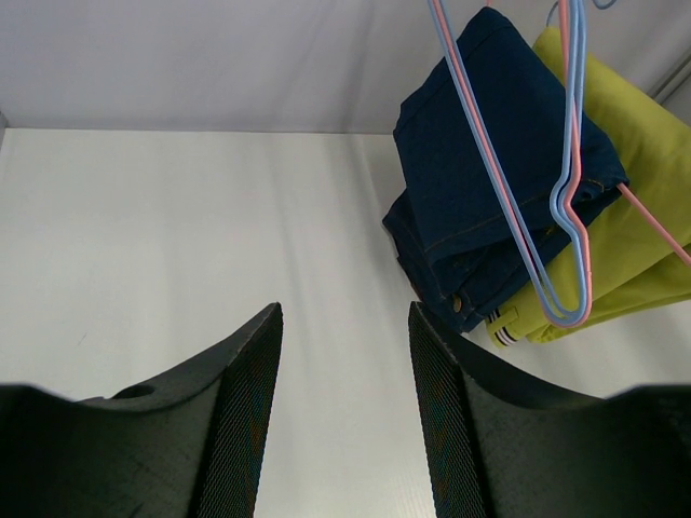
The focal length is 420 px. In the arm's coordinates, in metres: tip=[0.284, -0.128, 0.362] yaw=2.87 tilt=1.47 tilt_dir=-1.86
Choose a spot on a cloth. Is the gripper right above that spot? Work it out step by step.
Cloth: pixel (639, 274)
Spot straight below the gripper: (286, 463)
Error right in the image: about 0.304 m
Error up in the image: about 0.135 m
Image right, in the arm's axes = (cos(yaw), sin(yaw)) = (cos(2.87), sin(2.87)) = (-0.963, 0.268)
Image up, in the arm's axes = (-sin(yaw), cos(yaw)) = (-0.268, -0.963)
Move = error right * image right + error up * image up = 0.304 * (-0.963, 0.268) + 0.135 * (-0.268, -0.963) = (-0.329, -0.049) m
Goal = tip + move = (0.284, -0.128) + (-0.329, -0.049) = (-0.045, -0.177) m
Length of the move = sqrt((-0.329)^2 + (-0.049)^2) = 0.333 m
Lined up (within 0.02 m)? 0.333 >= 0.02, so no
